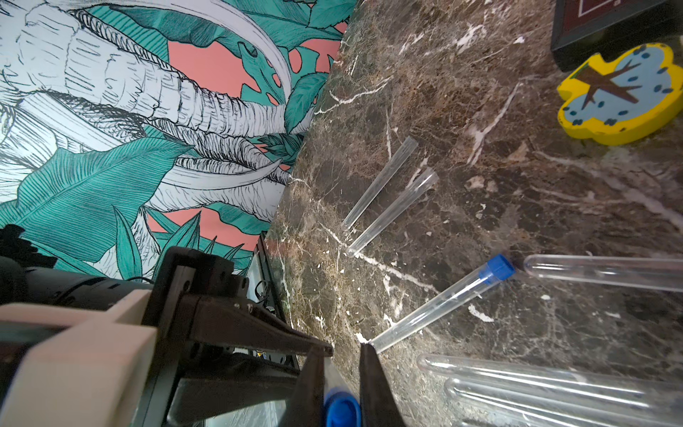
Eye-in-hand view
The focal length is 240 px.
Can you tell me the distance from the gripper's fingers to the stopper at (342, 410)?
0.7 inches.
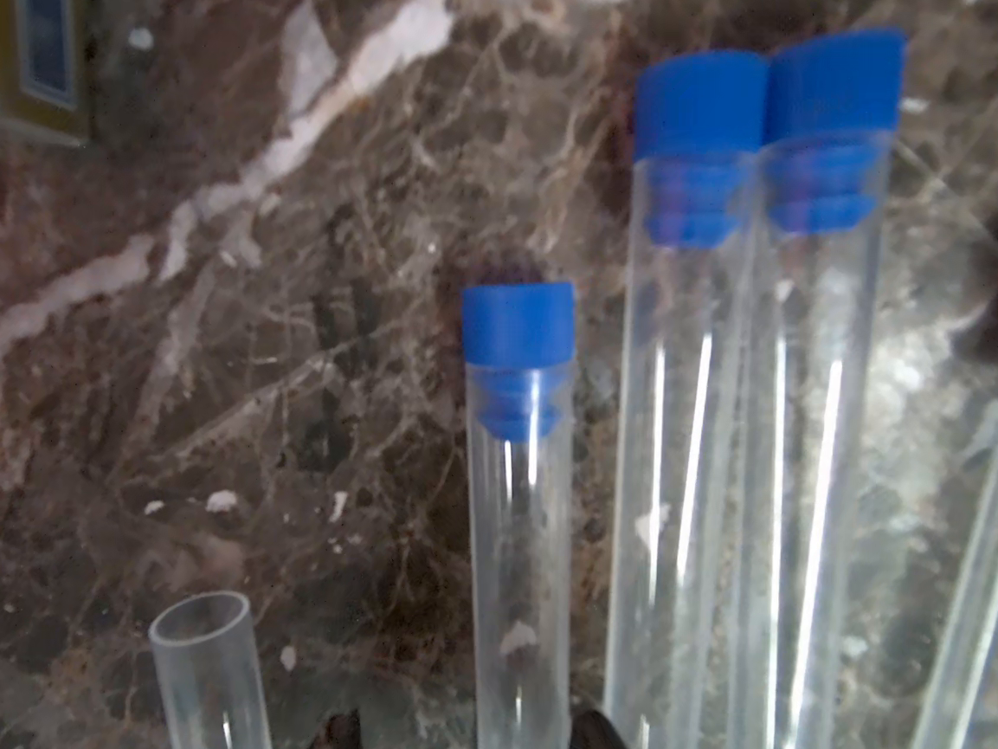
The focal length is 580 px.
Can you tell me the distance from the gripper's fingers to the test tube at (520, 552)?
1.2 inches.
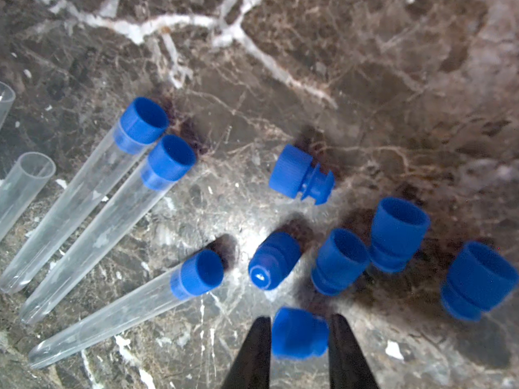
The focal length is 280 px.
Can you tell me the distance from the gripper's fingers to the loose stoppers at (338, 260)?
1.0 inches.
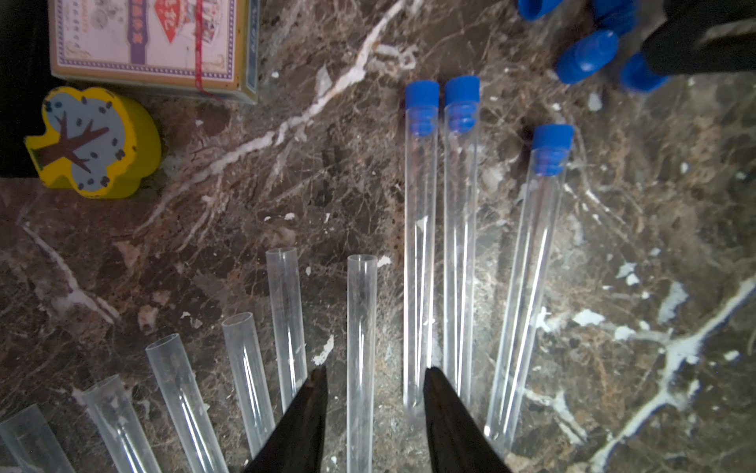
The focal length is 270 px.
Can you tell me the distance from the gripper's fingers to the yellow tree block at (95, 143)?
6.4 inches.
